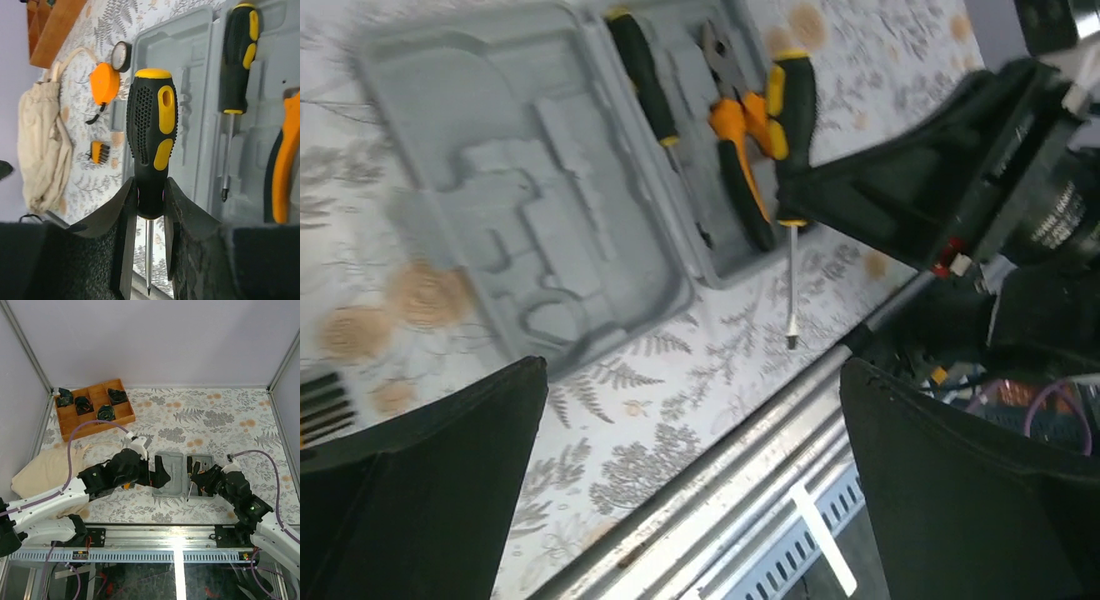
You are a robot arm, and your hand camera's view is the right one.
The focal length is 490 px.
The axial distance from the jaws to the metal rail at pixel 800,426 is 9 cm.
The lateral move that lines the hand up with the metal rail at pixel 800,426 is 8 cm to the right.
